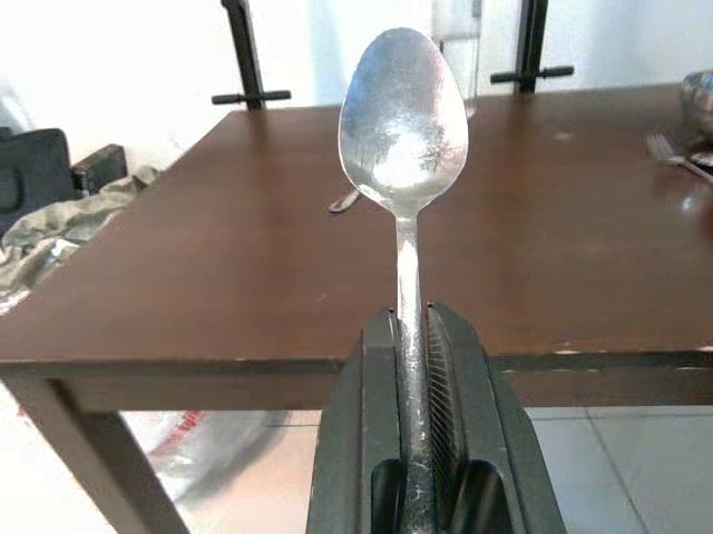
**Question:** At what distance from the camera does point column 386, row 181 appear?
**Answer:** ~131 mm

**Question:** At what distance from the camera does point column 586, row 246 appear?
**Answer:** ~315 mm

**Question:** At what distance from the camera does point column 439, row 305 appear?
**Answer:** ~102 mm

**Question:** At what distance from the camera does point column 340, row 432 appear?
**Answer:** ~72 mm

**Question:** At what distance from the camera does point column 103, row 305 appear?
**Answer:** ~308 mm

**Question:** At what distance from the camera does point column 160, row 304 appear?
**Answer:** ~302 mm

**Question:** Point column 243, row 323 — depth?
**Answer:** ~274 mm

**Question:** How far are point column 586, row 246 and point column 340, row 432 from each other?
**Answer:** ~297 mm

